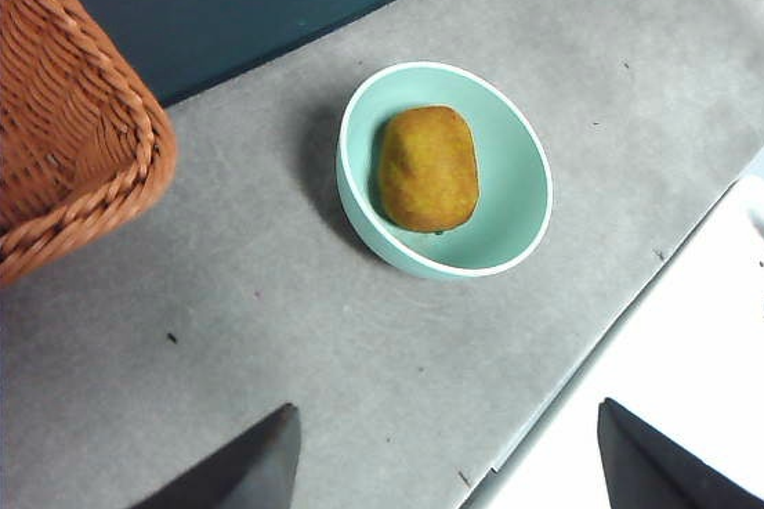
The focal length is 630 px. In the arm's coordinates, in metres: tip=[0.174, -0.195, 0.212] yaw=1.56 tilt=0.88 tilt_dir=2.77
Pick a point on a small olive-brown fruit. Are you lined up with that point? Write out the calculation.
Small olive-brown fruit: pixel (428, 168)
Where the gripper would land, going straight down: (285, 506)
Error right in the picture ≈ 0.047 m
Error up in the picture ≈ 0.161 m
Picture right, in the arm's axes = (cos(yaw), sin(yaw)) = (cos(1.56), sin(1.56)) = (0.011, 1.000)
Picture up, in the arm's axes = (-sin(yaw), cos(yaw)) = (-1.000, 0.011)
Move = error right × picture right + error up × picture up = 0.047 × (0.011, 1.000) + 0.161 × (-1.000, 0.011) = (-0.160, 0.049) m
Target = tip + move = (0.174, -0.195) + (-0.160, 0.049) = (0.014, -0.146) m
Length of the move = √((-0.160)² + 0.049²) = 0.167 m
Lined up (within 0.02 m)? 0.167 ≥ 0.02, so no
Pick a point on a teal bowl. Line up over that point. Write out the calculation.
Teal bowl: pixel (531, 231)
Where the gripper would land, going straight down: (285, 506)
Error right in the picture ≈ 0.108 m
Error up in the picture ≈ 0.137 m
Picture right, in the arm's axes = (cos(yaw), sin(yaw)) = (cos(1.56), sin(1.56)) = (0.011, 1.000)
Picture up, in the arm's axes = (-sin(yaw), cos(yaw)) = (-1.000, 0.011)
Move = error right × picture right + error up × picture up = 0.108 × (0.011, 1.000) + 0.137 × (-1.000, 0.011) = (-0.136, 0.110) m
Target = tip + move = (0.174, -0.195) + (-0.136, 0.110) = (0.038, -0.085) m
Length of the move = √((-0.136)² + 0.110²) = 0.175 m
Lined up to begin with (within 0.02 m)? 0.175 ≥ 0.02, so no
